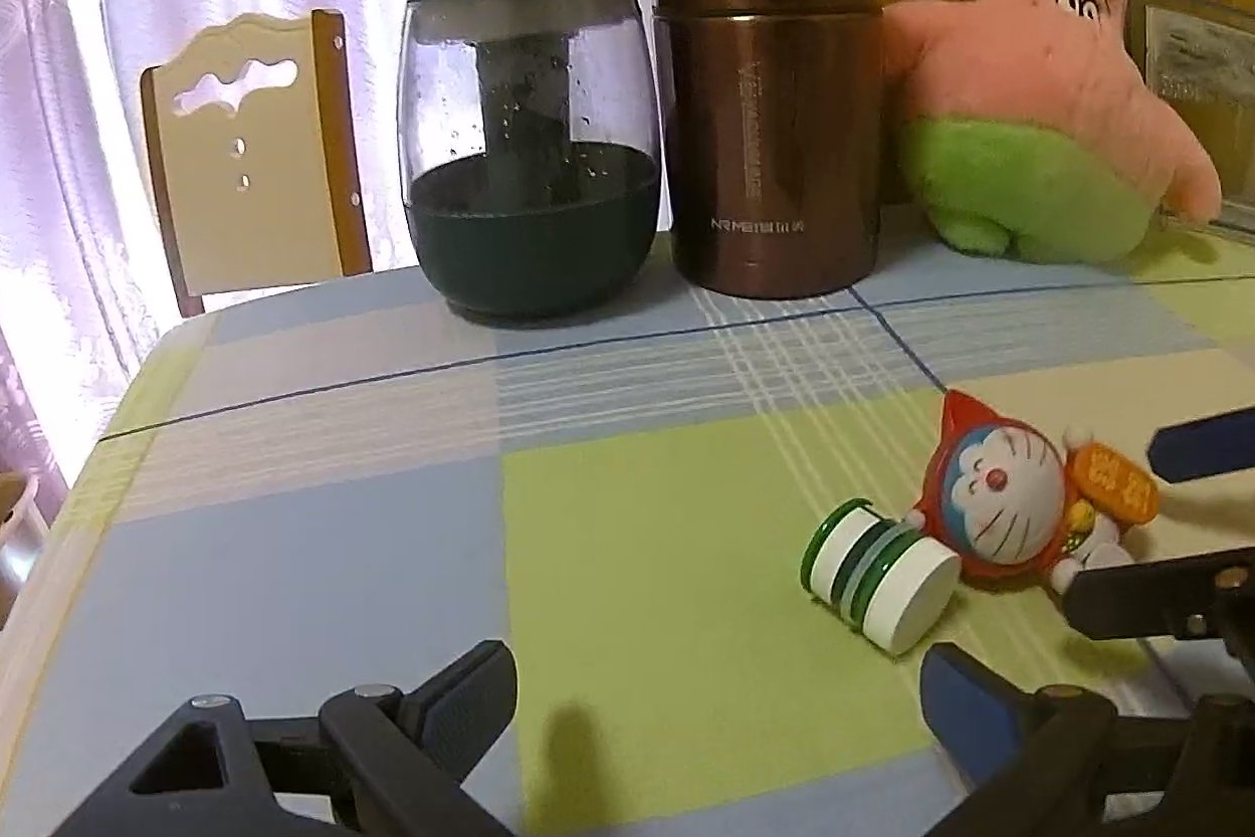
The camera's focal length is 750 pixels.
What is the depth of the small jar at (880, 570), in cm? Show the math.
Actual span ≈ 3.0 cm
Endpoints: (845, 622), (911, 525)
Span in the image = √((911 − 845)² + (622 − 525)²) = 117 px
Distance from the camera = focal length × actual span ÷ span in the image = 750 × 3.0 ÷ 117 = 19.2 cm
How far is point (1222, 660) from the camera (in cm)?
18.0
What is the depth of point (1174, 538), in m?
0.221
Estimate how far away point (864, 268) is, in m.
0.369
